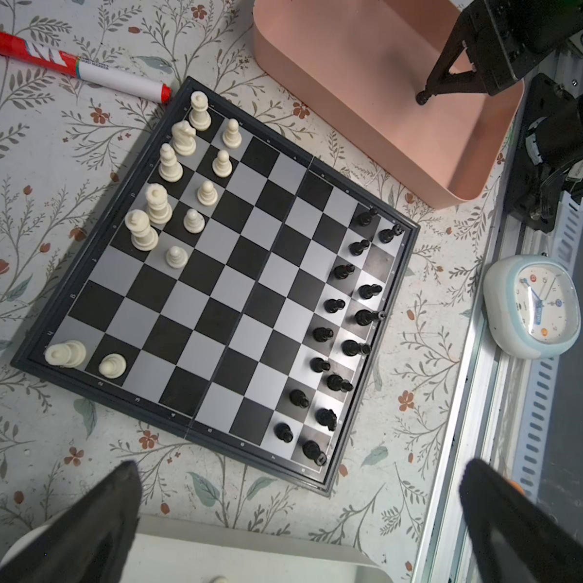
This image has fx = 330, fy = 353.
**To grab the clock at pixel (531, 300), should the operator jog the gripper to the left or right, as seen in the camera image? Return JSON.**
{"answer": "right"}

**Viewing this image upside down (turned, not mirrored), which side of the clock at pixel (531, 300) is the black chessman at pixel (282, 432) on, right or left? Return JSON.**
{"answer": "right"}

